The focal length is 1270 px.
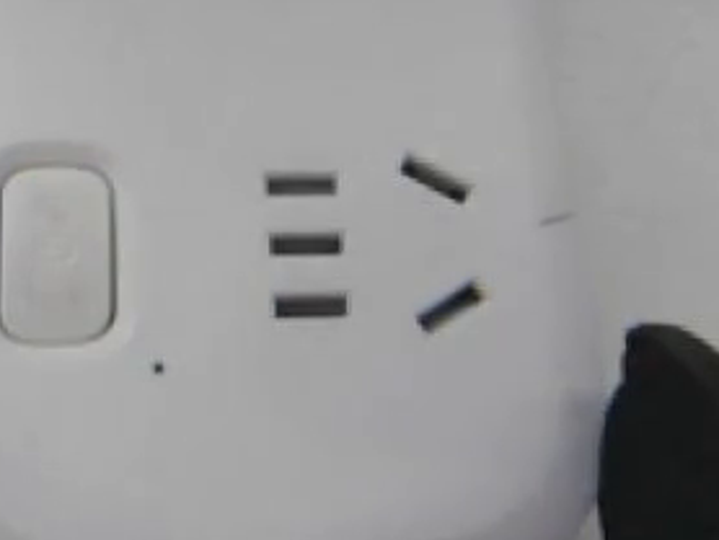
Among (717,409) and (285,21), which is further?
(285,21)

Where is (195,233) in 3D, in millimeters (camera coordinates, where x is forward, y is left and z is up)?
(123, 16, 3)

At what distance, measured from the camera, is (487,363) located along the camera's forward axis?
0.125 meters

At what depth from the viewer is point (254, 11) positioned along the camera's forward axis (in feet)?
0.434

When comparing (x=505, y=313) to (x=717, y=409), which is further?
(x=505, y=313)

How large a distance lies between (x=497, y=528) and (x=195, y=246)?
3.8 centimetres

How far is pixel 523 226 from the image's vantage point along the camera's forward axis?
134 millimetres

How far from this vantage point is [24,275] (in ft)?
0.393

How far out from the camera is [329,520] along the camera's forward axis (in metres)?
0.119

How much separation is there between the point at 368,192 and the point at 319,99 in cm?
1.1

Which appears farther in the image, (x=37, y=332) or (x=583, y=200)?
(x=583, y=200)

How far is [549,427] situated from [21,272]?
5.2cm

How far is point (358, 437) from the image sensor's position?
12.0 cm

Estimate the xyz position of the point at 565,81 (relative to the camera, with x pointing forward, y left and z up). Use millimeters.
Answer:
(172, -28, 25)

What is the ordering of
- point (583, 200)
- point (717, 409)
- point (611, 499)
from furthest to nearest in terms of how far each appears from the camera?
point (583, 200) → point (611, 499) → point (717, 409)

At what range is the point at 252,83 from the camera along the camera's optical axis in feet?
0.427

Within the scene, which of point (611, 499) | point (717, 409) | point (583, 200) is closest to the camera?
point (717, 409)

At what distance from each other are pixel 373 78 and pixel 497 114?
1.4 centimetres

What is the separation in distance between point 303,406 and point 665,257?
0.068 meters

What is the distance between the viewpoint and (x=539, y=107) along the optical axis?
0.452 ft

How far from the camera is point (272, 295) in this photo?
122 mm

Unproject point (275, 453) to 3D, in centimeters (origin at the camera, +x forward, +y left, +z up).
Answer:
(11.8, 0.8, -1.7)

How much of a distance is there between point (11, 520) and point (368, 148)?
0.050 metres
